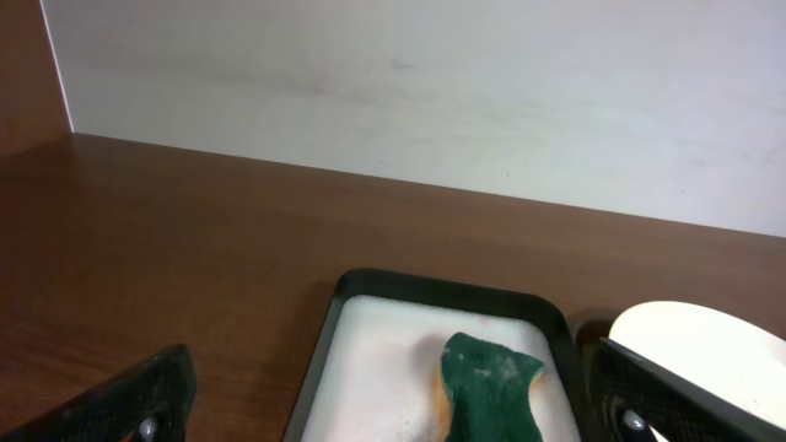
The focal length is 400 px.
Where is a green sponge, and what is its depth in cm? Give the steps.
Pixel: (486, 375)
Opposite edges: (432, 386), (528, 389)
Size in pixels = sqrt((528 - 432)**2 + (389 - 386)**2) = 96 px
True size ~ 6.2 cm
Depth = focal length * true size / size in pixels = 400 * 6.2 / 96 = 25.8 cm
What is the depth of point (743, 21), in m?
0.453
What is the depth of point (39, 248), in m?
0.370
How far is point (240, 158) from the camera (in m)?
0.603
